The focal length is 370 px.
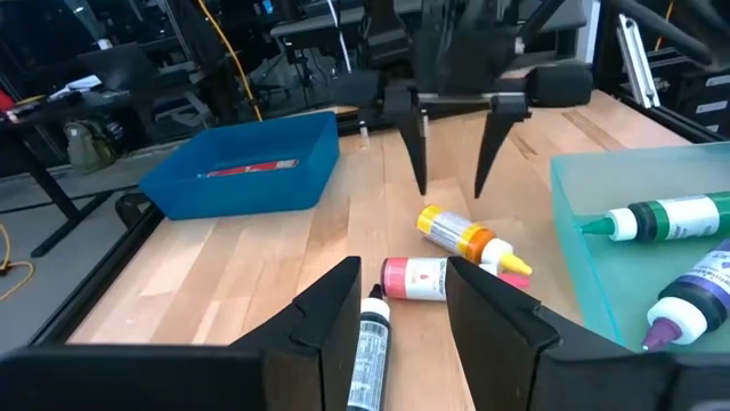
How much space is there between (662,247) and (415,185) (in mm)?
263

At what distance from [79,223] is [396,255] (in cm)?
297.3

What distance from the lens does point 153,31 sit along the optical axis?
10.613 ft

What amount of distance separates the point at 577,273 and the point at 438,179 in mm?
228

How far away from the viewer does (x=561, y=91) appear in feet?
0.89

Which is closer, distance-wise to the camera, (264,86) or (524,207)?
(524,207)

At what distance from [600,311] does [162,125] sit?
3.71 metres

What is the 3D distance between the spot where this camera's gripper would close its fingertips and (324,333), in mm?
51

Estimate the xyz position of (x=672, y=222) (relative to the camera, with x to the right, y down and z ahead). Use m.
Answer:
(0.250, 0.011, 0.301)

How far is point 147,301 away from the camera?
1.310 ft

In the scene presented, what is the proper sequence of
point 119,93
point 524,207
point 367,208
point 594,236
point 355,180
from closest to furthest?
point 594,236 → point 524,207 → point 367,208 → point 355,180 → point 119,93

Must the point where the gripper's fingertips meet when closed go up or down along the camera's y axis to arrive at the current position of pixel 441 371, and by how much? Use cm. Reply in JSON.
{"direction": "down", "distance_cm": 10.0}

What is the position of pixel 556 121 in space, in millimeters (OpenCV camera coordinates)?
(285, -133, 557)

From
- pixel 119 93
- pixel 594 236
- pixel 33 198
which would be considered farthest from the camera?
pixel 33 198

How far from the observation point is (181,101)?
2670 mm

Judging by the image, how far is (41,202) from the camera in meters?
2.94

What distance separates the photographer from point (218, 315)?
361mm

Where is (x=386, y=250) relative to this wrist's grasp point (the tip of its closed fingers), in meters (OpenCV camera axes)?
(0.008, 0.025, 0.281)

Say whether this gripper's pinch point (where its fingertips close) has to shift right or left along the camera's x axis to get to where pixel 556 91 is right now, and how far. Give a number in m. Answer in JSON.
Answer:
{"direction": "right", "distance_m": 0.129}

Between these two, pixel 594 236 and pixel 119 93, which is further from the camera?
pixel 119 93

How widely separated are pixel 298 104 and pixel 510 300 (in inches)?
142.50

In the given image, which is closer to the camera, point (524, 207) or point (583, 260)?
point (583, 260)

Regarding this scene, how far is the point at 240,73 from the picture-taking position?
7.767 ft

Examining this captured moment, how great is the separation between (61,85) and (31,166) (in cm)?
136.5

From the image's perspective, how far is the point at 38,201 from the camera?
298.5 centimetres

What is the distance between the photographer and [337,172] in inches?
22.06

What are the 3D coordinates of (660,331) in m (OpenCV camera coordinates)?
(0.200, 0.084, 0.249)
